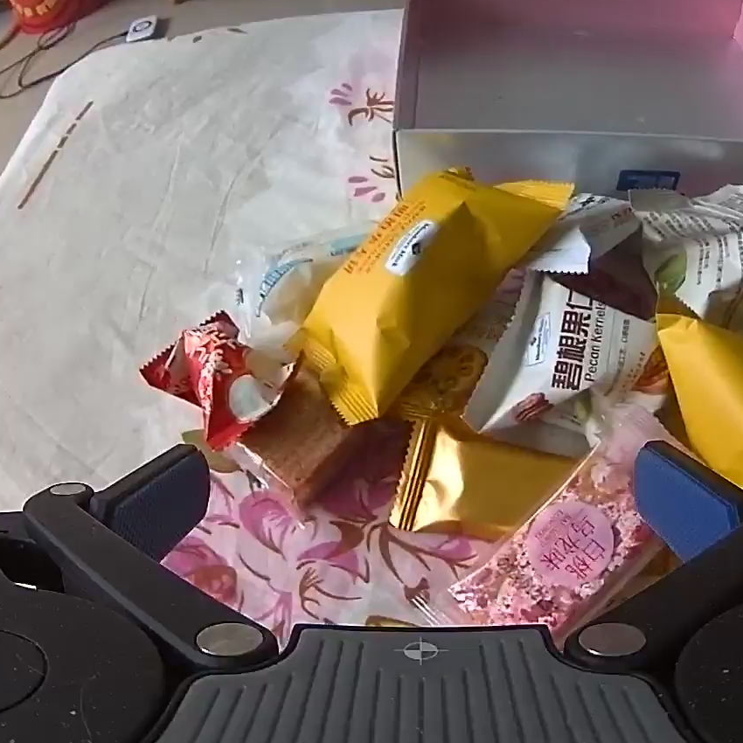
If fog creeps into the image from the bottom edge, which of the pink flowered packet at <586, 544> or the tall yellow packet at <449, 240> is swallowed first? the pink flowered packet
Which is safer from a crop that removes the bottom part of the photo, the pink flowered packet at <586, 544> or the tall yellow packet at <449, 240>? the tall yellow packet
Was the camera aimed too far left to have the pink shallow box at <605, 82> centred? yes
Does a tool sliding straight from the pink flowered packet at <586, 544> to the tall yellow packet at <449, 240> move toward the image's right edge? no
As the camera sees it, on which side, left or right, is the pink flowered packet at <586, 544> free to be touched without a sideways swipe also catching the tall yellow packet at <449, 240>? right
